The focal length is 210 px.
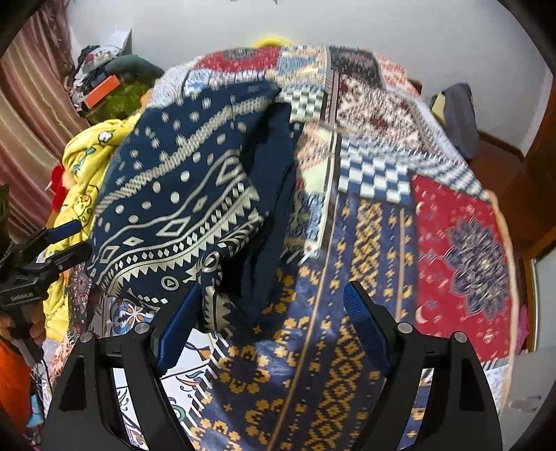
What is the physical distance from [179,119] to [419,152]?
348 millimetres

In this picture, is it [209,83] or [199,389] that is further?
[209,83]

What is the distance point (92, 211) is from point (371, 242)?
52.9cm

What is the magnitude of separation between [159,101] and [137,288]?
51.6 cm

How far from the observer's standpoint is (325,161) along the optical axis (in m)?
0.215

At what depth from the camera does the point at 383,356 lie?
0.060 metres

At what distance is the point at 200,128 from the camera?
16.6 cm

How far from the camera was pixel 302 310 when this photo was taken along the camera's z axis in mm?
158

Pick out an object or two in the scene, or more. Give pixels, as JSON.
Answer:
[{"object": "dark bag", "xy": [459, 115]}]

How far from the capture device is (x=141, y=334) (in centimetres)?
6.3

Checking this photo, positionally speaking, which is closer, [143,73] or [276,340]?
[276,340]

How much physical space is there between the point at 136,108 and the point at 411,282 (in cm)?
175.3

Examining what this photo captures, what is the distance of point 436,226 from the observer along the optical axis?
0.169 m

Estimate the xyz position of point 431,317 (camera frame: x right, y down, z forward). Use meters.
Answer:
(0.135, 0.075, 0.131)

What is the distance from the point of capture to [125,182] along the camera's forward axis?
0.510 feet

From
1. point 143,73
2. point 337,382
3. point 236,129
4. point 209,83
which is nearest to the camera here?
point 337,382

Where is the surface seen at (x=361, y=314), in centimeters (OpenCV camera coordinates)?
(4.2, 4.0, 8.7)

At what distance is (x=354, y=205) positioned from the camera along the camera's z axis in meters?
0.194
